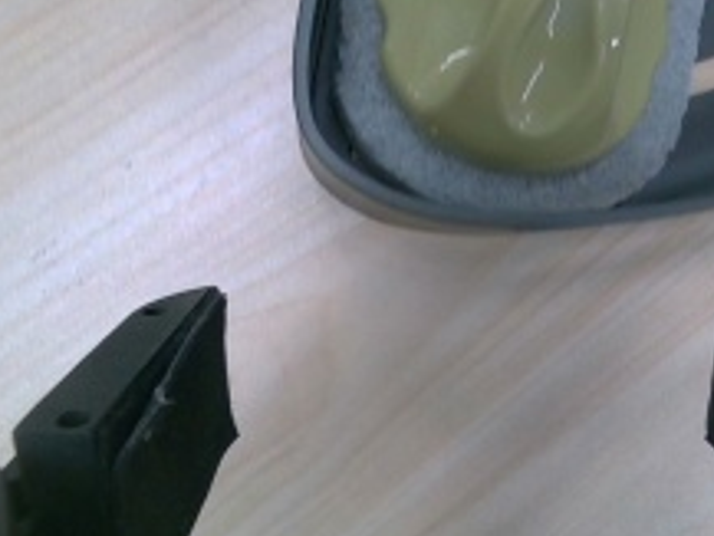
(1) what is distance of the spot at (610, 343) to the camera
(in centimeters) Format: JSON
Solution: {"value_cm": 17.9}
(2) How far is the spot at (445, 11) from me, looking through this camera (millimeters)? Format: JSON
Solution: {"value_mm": 138}
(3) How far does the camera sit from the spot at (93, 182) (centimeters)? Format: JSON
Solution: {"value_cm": 17.2}
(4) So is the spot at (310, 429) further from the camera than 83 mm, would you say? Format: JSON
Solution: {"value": true}
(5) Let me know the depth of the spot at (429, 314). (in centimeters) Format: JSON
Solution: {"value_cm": 17.6}
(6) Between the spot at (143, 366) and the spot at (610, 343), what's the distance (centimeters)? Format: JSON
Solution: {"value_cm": 13.4}
